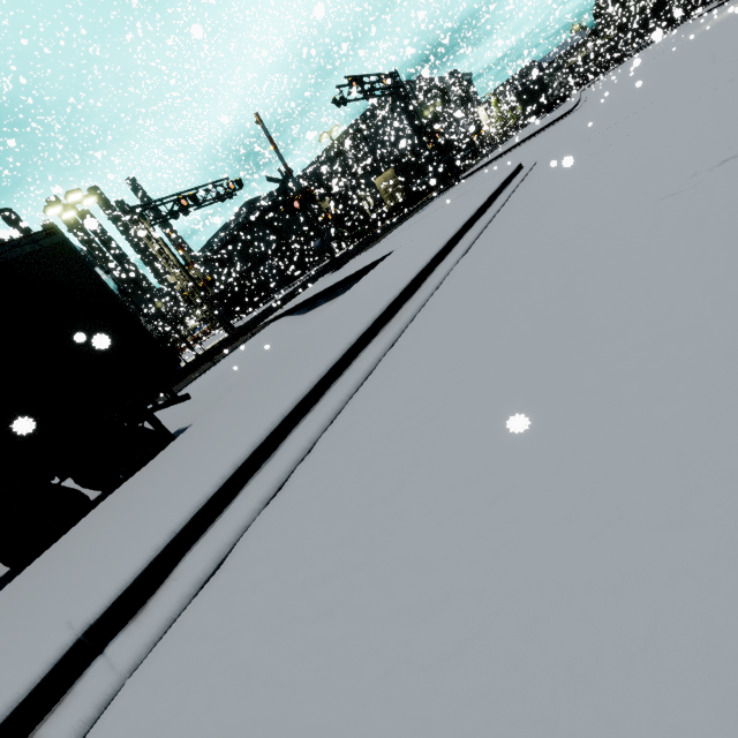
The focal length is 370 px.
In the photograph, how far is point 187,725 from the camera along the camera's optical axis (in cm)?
159

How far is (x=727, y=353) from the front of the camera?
1643 millimetres

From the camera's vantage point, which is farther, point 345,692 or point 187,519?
point 187,519

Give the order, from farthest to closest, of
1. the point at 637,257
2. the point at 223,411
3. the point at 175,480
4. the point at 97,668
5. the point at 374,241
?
1. the point at 374,241
2. the point at 223,411
3. the point at 175,480
4. the point at 637,257
5. the point at 97,668

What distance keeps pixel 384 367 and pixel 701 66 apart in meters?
12.6

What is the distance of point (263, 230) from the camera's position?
4584 cm

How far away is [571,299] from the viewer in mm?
2857

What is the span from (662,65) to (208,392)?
75.5 ft

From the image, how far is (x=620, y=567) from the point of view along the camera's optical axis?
118 centimetres

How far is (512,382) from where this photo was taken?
93.3 inches

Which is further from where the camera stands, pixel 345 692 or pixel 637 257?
pixel 637 257

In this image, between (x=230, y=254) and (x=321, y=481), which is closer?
(x=321, y=481)

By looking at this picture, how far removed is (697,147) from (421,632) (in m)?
5.82

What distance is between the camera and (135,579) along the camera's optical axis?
2.46 meters

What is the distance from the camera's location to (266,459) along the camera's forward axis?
3.32 metres

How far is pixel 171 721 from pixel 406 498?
1.45 m

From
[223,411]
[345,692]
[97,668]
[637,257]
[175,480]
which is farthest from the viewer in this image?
[223,411]

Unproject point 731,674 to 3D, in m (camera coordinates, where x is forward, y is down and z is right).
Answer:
(0.88, 0.73, 0.86)

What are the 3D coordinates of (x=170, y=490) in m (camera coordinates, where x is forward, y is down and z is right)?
(3.52, 1.16, -1.90)

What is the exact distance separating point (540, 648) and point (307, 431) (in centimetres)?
252

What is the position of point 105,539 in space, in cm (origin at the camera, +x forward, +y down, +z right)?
(338, 156, -241)

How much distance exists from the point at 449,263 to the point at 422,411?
13.3ft

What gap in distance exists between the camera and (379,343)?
443 cm
